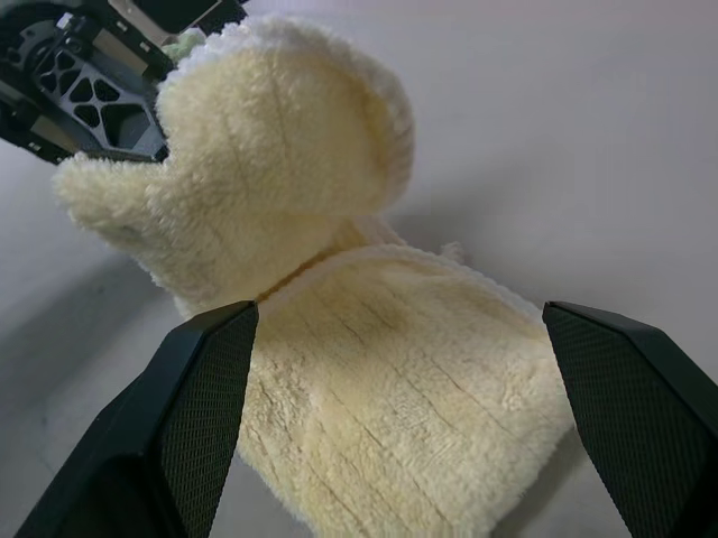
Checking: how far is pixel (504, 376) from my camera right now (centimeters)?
Maybe 14.9 centimeters.
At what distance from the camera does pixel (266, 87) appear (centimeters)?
It's roughly 11.1 centimeters from the lens.
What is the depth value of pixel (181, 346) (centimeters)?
Around 7.3 centimeters.
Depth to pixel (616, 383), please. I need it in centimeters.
Around 7.6 centimeters.
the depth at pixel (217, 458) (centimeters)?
Roughly 7.4 centimeters.
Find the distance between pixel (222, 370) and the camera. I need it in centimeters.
Maybe 8.0 centimeters.
